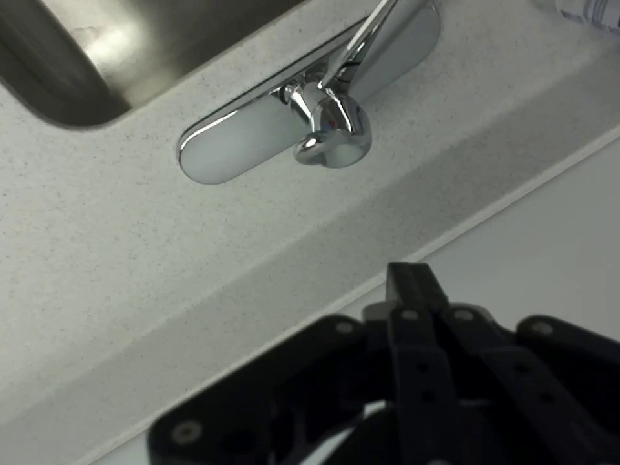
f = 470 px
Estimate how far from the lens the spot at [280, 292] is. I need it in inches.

about 18.6 in

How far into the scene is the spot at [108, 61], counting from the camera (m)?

about 0.468 m

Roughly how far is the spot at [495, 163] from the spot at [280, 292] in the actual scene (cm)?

about 24.6 cm

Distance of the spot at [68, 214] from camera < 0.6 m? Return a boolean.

true

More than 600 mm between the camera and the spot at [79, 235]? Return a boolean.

false

